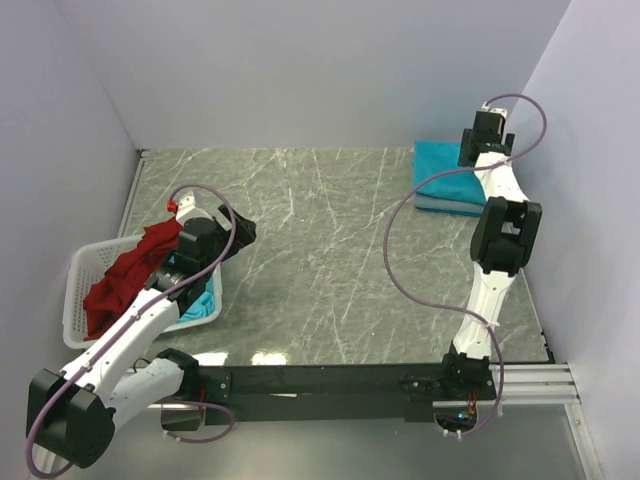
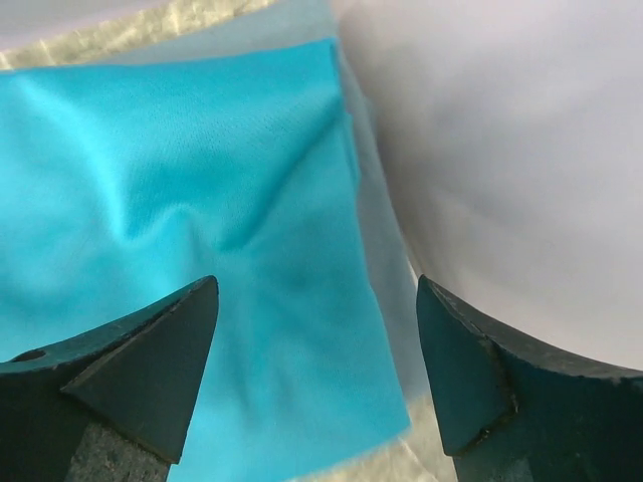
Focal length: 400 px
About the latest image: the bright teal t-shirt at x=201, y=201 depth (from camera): 16.9 cm
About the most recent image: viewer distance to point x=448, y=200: 24.1 cm
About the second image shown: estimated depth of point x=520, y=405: 6.6 cm
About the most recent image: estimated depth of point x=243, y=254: 17.7 cm
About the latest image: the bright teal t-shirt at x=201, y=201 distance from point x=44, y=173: 6.4 cm
